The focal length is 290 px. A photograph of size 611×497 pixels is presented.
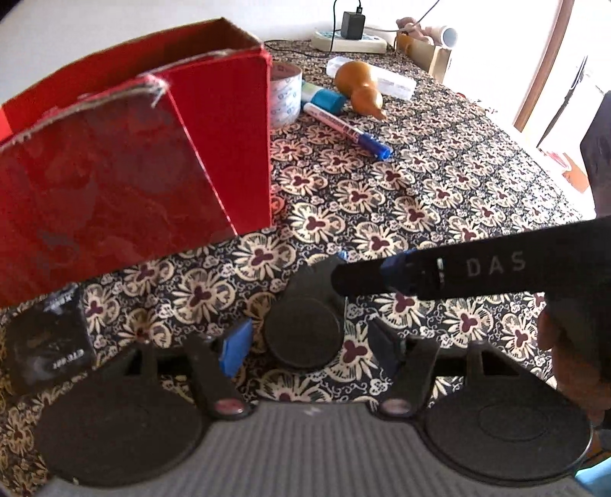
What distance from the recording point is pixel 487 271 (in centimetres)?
7.8

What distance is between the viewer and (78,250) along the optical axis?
14.3cm

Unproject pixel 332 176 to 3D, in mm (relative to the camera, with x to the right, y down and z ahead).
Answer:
(15, -71, 252)

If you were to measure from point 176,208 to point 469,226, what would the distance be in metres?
0.236

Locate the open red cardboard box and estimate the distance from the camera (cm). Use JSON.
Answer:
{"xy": [133, 161], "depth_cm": 12.0}

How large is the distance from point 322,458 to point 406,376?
0.125 feet

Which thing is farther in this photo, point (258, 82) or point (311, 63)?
point (311, 63)

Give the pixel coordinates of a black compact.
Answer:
(303, 328)

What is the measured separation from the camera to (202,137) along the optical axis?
0.432 ft

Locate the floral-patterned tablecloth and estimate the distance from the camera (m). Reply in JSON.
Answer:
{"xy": [438, 183], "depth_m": 0.260}

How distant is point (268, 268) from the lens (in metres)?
0.191

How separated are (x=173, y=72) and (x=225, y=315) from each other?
0.139m

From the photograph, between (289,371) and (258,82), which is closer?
(258,82)

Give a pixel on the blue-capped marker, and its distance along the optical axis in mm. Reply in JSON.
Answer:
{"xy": [351, 129], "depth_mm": 281}

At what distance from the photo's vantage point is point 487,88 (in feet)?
2.694

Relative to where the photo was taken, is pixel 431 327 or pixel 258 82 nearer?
pixel 258 82

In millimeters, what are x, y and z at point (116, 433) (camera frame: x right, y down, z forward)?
(-43, 39, 41)

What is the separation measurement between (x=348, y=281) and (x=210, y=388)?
90 mm

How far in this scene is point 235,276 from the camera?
0.601ft

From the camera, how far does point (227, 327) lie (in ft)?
0.538

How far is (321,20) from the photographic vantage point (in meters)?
0.535
